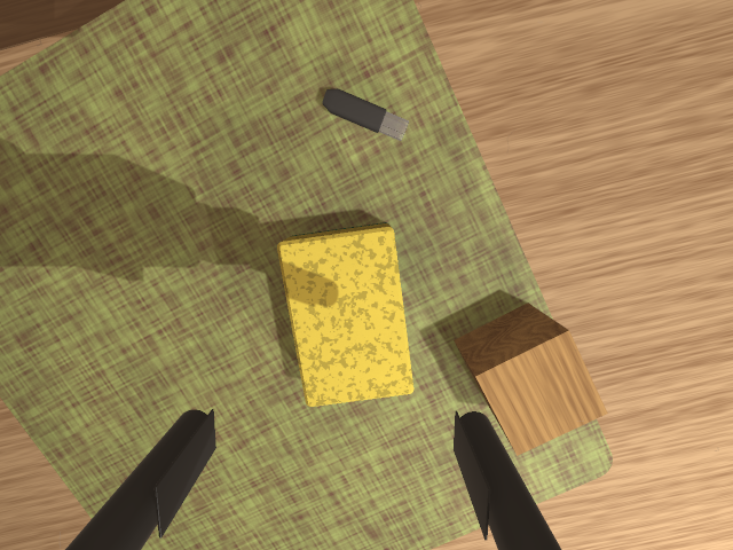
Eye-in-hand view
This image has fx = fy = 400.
Between the block at x=530, y=377 and the sponge at x=347, y=314, what's the distance? Tell me briefly.
10.9 cm or so.
Give me the depth of the plug at x=364, y=114. Tell me briefly.
That's 23.8 cm.
Need to know the nearer one: pixel x=39, y=9 or pixel x=331, y=196. Tell me briefly.
The closer one is pixel x=331, y=196.
Tell me the distance from the camera to the block at x=530, y=377. Tell me briefly.
Looks like 22.4 cm.
What's the z-distance of the sponge at x=347, y=314 from the camera? Tell me briefly.
Somewhere near 23.7 cm.
What's the z-distance of pixel x=268, y=311 from the camera? Tell me briefly.
It's about 27.5 cm away.
